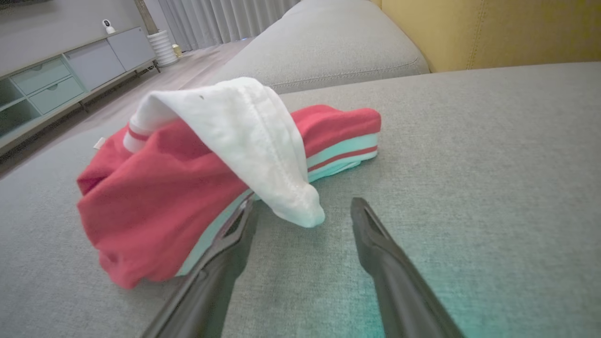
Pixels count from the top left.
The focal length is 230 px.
Input: Point to a low cabinet. (Use 'NOT_FOUND' if it's out of view.)
Output: (56, 80)
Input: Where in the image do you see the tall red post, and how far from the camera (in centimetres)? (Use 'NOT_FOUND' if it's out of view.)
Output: NOT_FOUND
Input: nearer the camera? pixel (334, 62) or pixel (332, 113)
Output: pixel (332, 113)
Input: I need to know which is nearer the camera, pixel (350, 80) or pixel (443, 250).
Output: pixel (443, 250)
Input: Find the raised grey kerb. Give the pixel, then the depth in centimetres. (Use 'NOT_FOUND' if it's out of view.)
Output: NOT_FOUND
